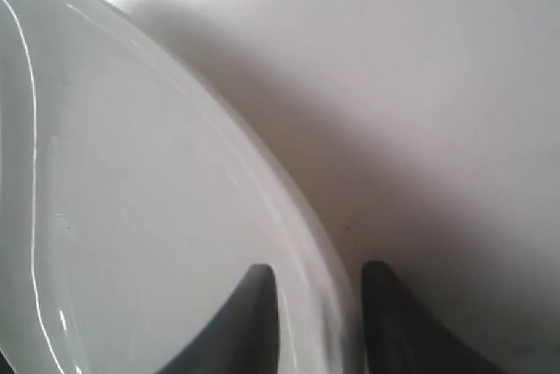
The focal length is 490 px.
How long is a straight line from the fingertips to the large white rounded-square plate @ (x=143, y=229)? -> approximately 0.102 metres
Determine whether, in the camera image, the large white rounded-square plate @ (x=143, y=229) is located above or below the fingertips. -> above
